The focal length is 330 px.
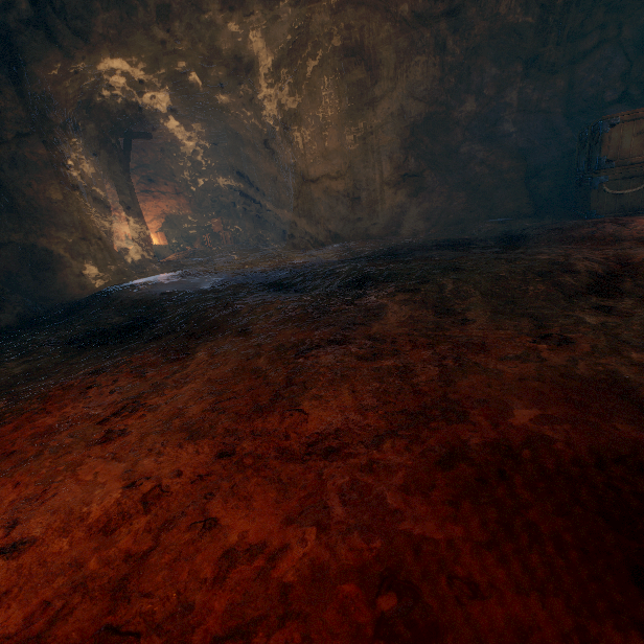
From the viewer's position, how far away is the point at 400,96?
347 inches

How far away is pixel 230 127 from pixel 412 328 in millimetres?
13267

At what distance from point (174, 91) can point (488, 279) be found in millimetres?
10030

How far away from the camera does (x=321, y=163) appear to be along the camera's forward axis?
27.0 ft

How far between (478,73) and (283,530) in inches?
452

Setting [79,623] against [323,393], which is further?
[323,393]

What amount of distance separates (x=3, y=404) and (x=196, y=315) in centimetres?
156

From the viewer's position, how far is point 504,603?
0.71 meters

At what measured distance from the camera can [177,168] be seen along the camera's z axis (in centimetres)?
1537

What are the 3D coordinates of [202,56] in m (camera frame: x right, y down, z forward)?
(-2.66, -5.90, 7.50)

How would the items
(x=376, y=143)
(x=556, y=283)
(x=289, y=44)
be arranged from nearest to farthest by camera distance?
(x=556, y=283) < (x=289, y=44) < (x=376, y=143)

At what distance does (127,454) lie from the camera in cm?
146

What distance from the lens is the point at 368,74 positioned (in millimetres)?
8343

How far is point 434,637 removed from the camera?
676mm

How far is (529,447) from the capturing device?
1.14m

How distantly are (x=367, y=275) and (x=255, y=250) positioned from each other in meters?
7.75

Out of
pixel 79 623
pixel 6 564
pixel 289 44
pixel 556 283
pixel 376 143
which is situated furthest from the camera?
pixel 376 143

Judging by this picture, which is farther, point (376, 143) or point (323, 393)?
point (376, 143)

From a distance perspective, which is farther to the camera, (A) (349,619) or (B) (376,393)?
(B) (376,393)

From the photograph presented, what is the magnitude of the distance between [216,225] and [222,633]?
1645 cm

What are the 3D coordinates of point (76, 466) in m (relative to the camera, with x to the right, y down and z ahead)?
(-1.05, 0.62, 1.45)

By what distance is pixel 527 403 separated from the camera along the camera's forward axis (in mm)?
1359

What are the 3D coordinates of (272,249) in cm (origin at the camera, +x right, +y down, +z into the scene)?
(-156, -229, 1055)
